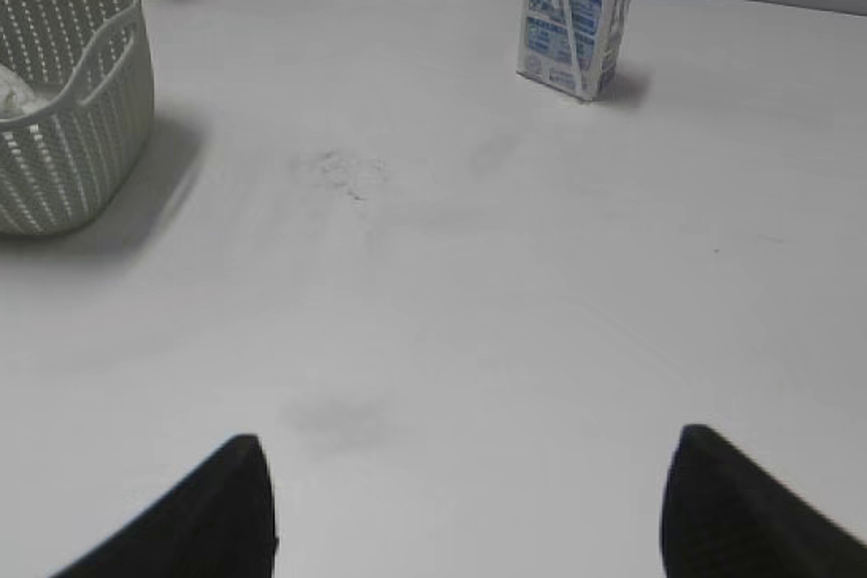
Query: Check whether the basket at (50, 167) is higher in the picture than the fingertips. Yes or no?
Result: yes
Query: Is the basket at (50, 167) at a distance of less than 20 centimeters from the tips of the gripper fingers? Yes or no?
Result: no
